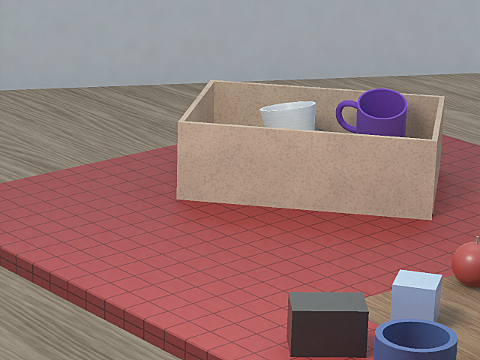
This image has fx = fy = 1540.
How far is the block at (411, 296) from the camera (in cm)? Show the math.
True size ~ 5.9 cm
Edges: (391, 295), (439, 298)
Apparent size = sqrt((439 - 391)**2 + (298 - 295)**2) = 48 px
Depth = focal length * true size / apparent size = 1540 * 5.9 / 48 = 189.3 cm
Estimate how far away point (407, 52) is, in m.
5.592
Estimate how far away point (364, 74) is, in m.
5.576
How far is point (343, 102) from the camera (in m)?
2.380
